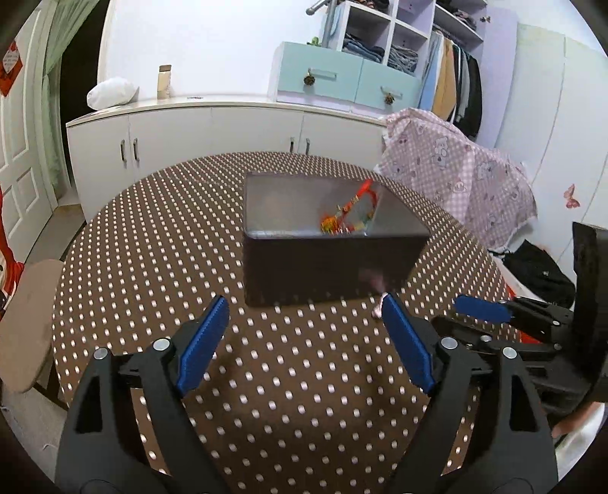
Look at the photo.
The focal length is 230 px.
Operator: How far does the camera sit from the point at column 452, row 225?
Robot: 331 millimeters
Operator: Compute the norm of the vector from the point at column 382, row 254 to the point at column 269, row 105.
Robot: 862 millimeters
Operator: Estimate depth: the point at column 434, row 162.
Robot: 802 millimeters
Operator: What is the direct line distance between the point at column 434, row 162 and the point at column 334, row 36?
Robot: 728 millimeters
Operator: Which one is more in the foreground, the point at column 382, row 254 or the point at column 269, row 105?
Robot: the point at column 382, row 254
